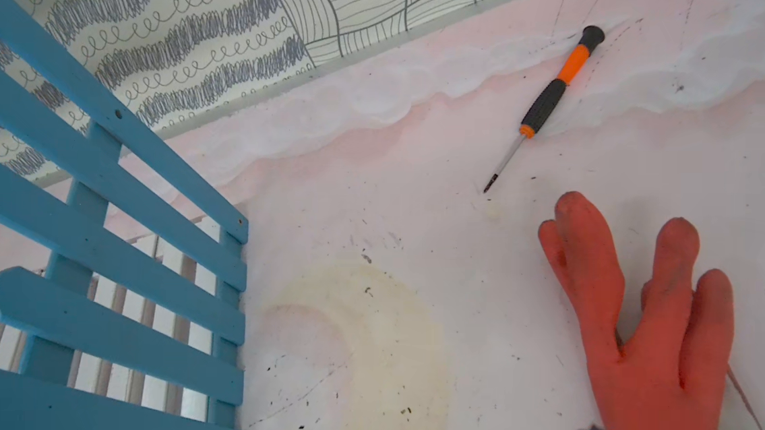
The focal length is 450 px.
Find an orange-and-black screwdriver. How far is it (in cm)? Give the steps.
Pixel: (593, 34)
Edges: (483, 189), (598, 27)
Size in pixels = sqrt((598 - 483)^2 + (189 - 27)^2) = 199 px
True size ≈ 14.3 cm
Depth = focal length * true size / size in pixels = 450 * 14.3 / 199 = 32.3 cm
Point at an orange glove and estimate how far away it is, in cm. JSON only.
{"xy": [656, 377], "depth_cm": 20.4}
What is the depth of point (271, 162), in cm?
39.9
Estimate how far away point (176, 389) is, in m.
0.306
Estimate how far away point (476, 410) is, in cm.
24.8
